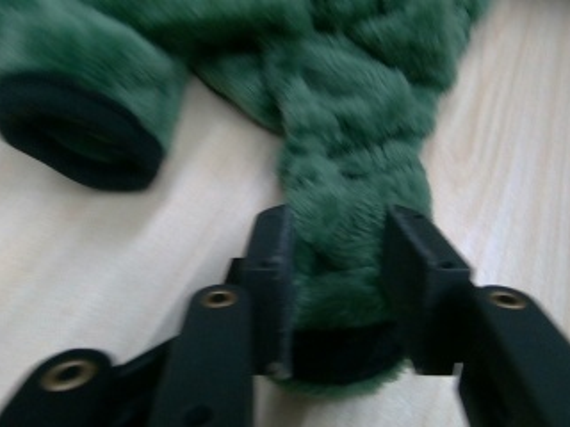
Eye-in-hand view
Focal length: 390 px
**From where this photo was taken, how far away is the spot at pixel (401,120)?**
14.0 cm or so.

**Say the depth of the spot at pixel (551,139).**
The spot at pixel (551,139) sits about 17.9 cm away.

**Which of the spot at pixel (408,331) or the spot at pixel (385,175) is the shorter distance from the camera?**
The spot at pixel (408,331) is closest.

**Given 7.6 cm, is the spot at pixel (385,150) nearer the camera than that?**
No

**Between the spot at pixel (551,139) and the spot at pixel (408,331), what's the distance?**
15.4 cm or so.

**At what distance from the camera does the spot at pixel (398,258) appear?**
8.9 cm or so.

